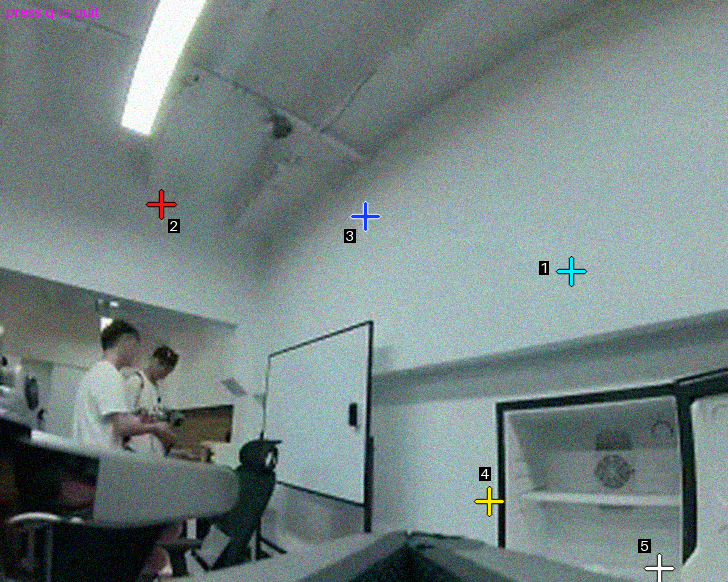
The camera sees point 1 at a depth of 4 ft.
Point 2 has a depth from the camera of 11 ft.
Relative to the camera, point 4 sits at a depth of 4 ft.
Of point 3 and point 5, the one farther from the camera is point 3.
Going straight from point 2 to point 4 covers 12 ft.
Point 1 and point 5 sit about 3 ft from each other.
